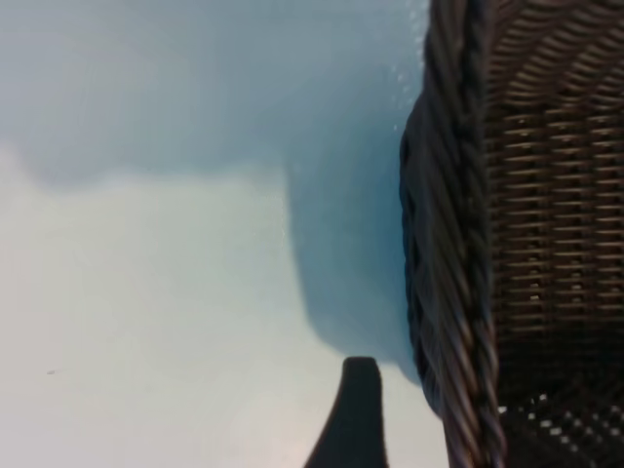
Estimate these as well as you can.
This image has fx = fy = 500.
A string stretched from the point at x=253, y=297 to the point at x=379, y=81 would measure 107mm.
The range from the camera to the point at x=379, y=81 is 218mm.
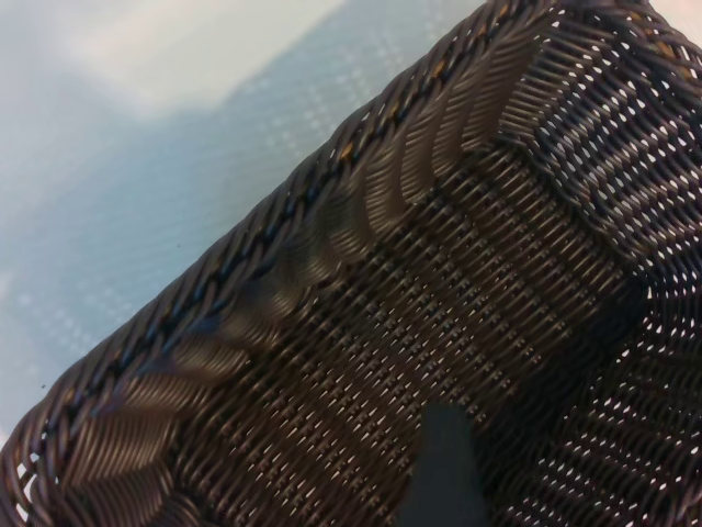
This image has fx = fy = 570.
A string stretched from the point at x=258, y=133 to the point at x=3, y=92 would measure 79mm.
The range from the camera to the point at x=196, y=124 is 192mm.
